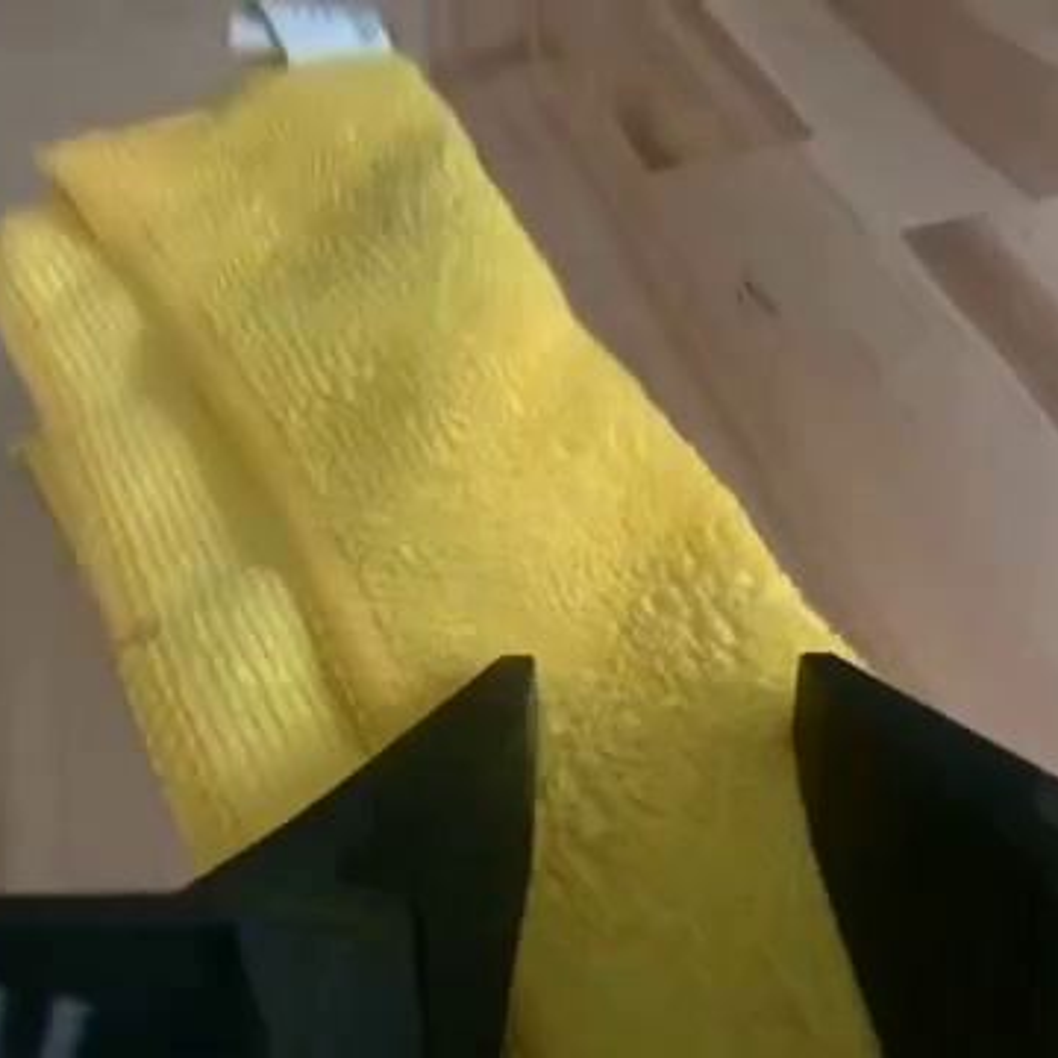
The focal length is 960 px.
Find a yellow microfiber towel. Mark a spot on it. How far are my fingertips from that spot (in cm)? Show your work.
Where the fingertips would meet: at (676, 694), depth ≈ 10.9 cm
Yellow microfiber towel: at (377, 489), depth ≈ 13.3 cm
Ahead = object depth - fingertip depth = 13.3 - 10.9 = 2.4 cm
Right of the fingertips ≈ -3.9 cm
Down from the fingertips ≈ -2.4 cm
Distance = sqrt(ahead^2 + right^2 + down^2) = sqrt(2.4^2 + (-3.9)^2 + (-2.4)^2) = 5.2 cm
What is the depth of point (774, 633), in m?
0.12
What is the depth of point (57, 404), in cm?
14.7
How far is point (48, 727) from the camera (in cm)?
14.3
